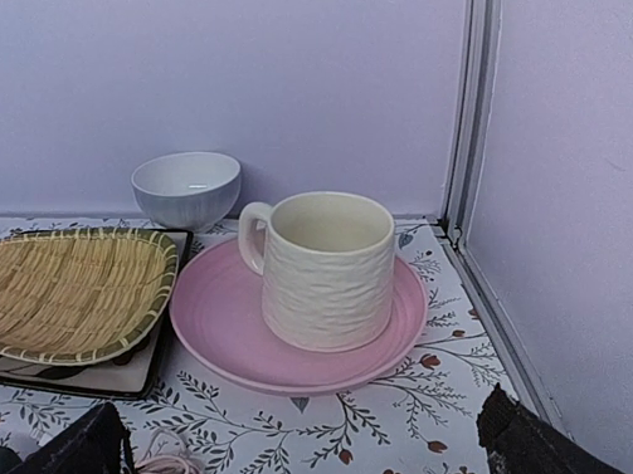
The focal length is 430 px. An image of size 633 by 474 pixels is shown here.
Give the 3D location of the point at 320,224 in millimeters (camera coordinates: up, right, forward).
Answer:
(10, 3, 335)

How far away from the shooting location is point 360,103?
1.531ft

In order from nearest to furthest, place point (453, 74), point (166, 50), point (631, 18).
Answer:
point (631, 18) → point (166, 50) → point (453, 74)

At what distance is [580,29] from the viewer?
0.267m

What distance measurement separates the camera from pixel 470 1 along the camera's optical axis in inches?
15.90

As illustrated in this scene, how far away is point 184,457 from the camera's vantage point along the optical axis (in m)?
0.226

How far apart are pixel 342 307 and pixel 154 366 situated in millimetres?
131

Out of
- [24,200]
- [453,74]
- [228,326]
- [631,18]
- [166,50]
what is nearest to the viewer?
[631,18]

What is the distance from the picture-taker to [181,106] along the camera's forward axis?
0.455m

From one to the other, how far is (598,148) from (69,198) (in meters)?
0.583

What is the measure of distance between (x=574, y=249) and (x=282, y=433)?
25.9 centimetres

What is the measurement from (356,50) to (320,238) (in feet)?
0.754

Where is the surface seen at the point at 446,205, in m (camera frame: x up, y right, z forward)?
(0.038, 0.164, 0.525)

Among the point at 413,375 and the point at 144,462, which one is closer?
the point at 144,462

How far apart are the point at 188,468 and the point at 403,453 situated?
128 millimetres

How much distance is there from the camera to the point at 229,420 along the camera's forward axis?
0.253 metres

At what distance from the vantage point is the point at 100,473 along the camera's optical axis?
0.080m

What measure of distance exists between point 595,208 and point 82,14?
0.540 meters

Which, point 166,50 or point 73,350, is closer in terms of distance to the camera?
point 73,350

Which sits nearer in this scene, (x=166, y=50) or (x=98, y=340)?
(x=98, y=340)

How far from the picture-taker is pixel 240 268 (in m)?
0.371

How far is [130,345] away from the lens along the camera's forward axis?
0.800 ft

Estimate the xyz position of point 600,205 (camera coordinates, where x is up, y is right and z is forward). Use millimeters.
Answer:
(20, 211, 270)
